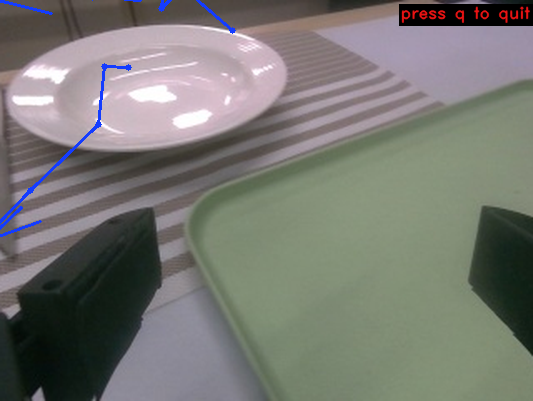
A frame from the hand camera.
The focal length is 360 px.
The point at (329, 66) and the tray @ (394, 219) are 221 mm apart.
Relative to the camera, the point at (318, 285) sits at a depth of 190 mm.
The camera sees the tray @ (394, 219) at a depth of 224 mm.
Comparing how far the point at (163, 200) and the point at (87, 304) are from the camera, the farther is the point at (163, 200).
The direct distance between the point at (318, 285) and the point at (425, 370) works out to 62 mm.
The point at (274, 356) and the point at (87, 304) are 118 mm apart.
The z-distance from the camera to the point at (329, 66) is 381 mm.
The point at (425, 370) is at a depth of 160 mm.
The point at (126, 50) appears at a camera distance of 344 mm.
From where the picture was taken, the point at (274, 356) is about 164 mm away.
